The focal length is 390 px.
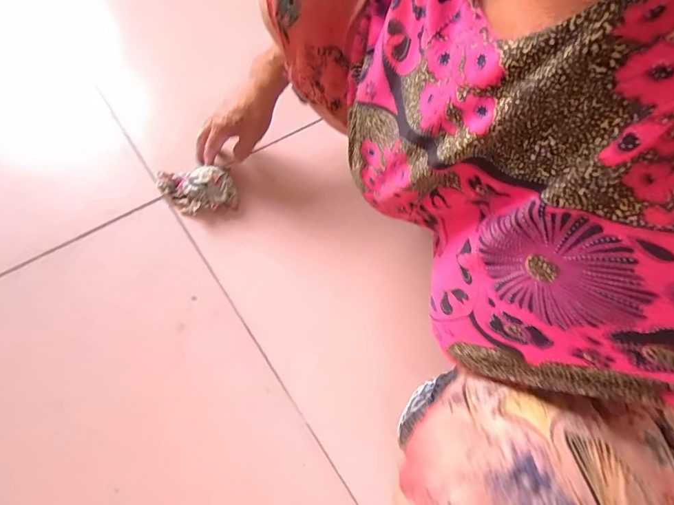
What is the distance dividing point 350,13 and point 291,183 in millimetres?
526

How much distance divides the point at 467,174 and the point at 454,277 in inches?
3.18

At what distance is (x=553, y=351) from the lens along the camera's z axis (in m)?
0.221

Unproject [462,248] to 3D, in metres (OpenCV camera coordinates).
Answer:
(0.084, -0.003, 0.253)

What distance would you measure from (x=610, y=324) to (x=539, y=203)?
0.070 meters

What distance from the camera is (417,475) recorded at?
0.772 feet

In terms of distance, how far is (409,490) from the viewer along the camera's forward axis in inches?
9.27

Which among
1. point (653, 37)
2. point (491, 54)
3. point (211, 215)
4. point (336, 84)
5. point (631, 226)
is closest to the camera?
point (653, 37)

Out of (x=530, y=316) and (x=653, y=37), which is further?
(x=530, y=316)

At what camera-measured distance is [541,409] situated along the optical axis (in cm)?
25.0

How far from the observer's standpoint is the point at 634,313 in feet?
0.549

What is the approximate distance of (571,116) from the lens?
0.149 m

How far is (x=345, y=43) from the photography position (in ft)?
0.970

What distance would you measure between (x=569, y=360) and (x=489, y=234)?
0.279 ft

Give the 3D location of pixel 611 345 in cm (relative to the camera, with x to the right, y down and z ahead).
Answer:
(13.8, 4.7, 18.9)

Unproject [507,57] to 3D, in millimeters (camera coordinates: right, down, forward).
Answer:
(70, -80, 156)

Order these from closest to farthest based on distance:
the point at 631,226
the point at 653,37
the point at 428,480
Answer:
1. the point at 653,37
2. the point at 631,226
3. the point at 428,480

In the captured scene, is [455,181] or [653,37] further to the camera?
[455,181]

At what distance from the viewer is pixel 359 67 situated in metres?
0.301

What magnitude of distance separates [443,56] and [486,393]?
0.720 ft

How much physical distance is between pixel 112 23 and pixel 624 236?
3.623 ft

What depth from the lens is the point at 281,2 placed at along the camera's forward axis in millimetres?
288

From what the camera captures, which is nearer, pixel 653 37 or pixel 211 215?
pixel 653 37
